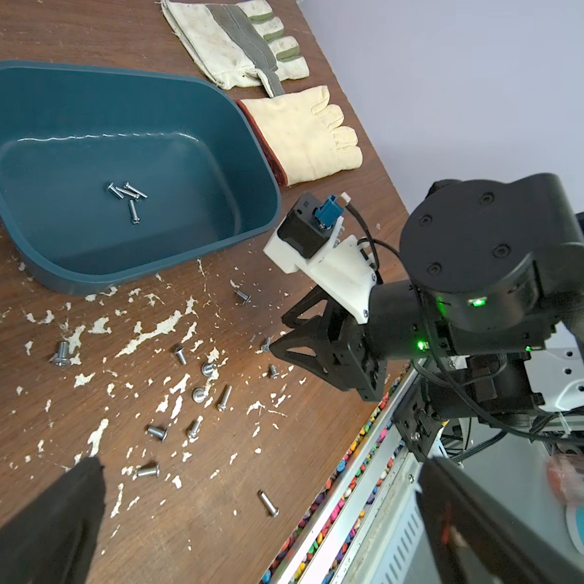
Input: Moving forward 7.5 cm along where it's aimed, does the hand stay short of the screw at pixel column 61, row 359?
Output: yes
Input: State the gripper-frame displacement from the fingertips to the dark teal storage box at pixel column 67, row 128. Reply in plain English.
Output: 17.1 cm left, 7.5 cm up and 26.1 cm forward to get there.
Input: Would the gripper have to move left or right to meet the screw at pixel column 61, row 359? Reply in plain English.
Output: Going by the photo, left.
